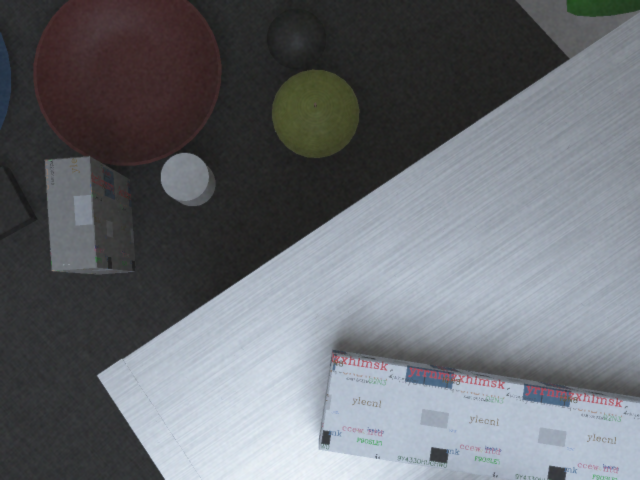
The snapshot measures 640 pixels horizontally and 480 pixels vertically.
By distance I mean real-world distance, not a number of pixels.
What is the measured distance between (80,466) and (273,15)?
47.8 cm

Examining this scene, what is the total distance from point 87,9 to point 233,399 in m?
0.548

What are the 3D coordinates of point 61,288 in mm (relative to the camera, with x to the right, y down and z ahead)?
(-252, 47, 932)

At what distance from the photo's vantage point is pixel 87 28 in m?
0.933

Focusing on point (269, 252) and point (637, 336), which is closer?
point (637, 336)

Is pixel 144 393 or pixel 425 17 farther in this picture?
pixel 425 17

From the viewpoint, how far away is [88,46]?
0.938 metres

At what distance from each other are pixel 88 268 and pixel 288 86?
25.1 cm

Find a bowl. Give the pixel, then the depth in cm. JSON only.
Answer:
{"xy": [127, 77], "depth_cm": 93.8}

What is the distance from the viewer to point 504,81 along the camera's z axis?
0.942 meters

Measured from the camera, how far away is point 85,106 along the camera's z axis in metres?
0.935

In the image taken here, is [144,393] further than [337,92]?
No

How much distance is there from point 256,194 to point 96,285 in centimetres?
17.9

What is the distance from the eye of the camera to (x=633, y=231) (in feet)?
1.678

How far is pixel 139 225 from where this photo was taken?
0.935 metres

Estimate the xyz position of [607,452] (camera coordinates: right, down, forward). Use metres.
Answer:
(0.141, 0.104, 0.469)

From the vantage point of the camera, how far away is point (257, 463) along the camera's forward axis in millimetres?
505

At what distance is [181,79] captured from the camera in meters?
0.938
